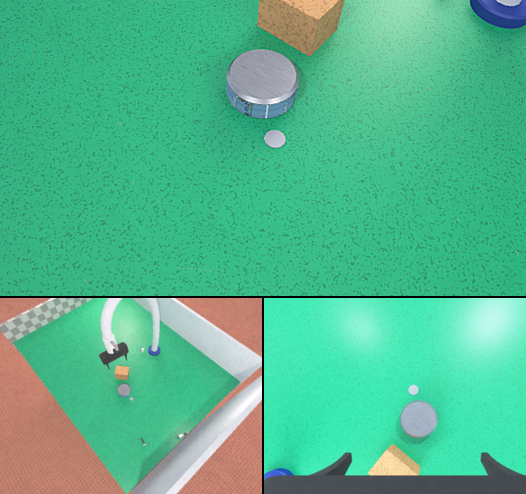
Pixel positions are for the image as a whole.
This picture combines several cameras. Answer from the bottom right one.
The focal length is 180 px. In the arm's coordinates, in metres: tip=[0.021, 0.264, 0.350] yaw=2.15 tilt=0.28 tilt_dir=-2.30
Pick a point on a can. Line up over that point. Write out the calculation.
Can: at (418, 419)
Going straight down, the gripper lands at: (424, 424)
Gap right in the image ≈ -0.013 m
Gap up in the image ≈ 0.012 m
Image right, in the arm's axes = (cos(yaw), sin(yaw)) = (cos(2.15), sin(2.15)) = (-0.547, 0.837)
Image up, in the arm's axes = (-sin(yaw), cos(yaw)) = (-0.837, -0.547)
Move = gap right × image right + gap up × image up = -0.013 × (-0.547, 0.837) + 0.012 × (-0.837, -0.547) = (-0.003, -0.017) m
New position = tip + move = (0.021, 0.264) + (-0.003, -0.017) = (0.018, 0.247) m
Length of the move = √((-0.003)² + (-0.017)²) = 0.017 m
Lined up to begin with (within 0.02 m)? 0.017 < 0.02, so yes
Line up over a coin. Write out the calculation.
Coin: at (413, 389)
Going straight down, the gripper lands at: (424, 424)
Gap right in the image ≈ -0.027 m
Gap up in the image ≈ 0.081 m
Image right, in the arm's axes = (cos(yaw), sin(yaw)) = (cos(2.15), sin(2.15)) = (-0.547, 0.837)
Image up, in the arm's axes = (-sin(yaw), cos(yaw)) = (-0.837, -0.547)
Move = gap right × image right + gap up × image up = -0.027 × (-0.547, 0.837) + 0.081 × (-0.837, -0.547) = (-0.053, -0.067) m
New position = tip + move = (0.021, 0.264) + (-0.053, -0.067) = (-0.032, 0.197) m
Length of the move = √((-0.053)² + (-0.067)²) = 0.085 m
Lined up to begin with (within 0.02 m)? 0.085 ≥ 0.02, so no
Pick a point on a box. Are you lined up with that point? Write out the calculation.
Box: at (395, 463)
Going straight down, the gripper lands at: (424, 424)
Gap right in the image ≈ -0.060 m
Gap up in the image ≈ -0.079 m
Image right, in the arm's axes = (cos(yaw), sin(yaw)) = (cos(2.15), sin(2.15)) = (-0.547, 0.837)
Image up, in the arm's axes = (-sin(yaw), cos(yaw)) = (-0.837, -0.547)
Move = gap right × image right + gap up × image up = -0.060 × (-0.547, 0.837) + (-0.079) × (-0.837, -0.547) = (0.099, -0.007) m
New position = tip + move = (0.021, 0.264) + (0.099, -0.007) = (0.120, 0.257) m
Length of the move = √(0.099² + (-0.007)²) = 0.099 m
Lined up (within 0.02 m)? 0.099 ≥ 0.02, so no
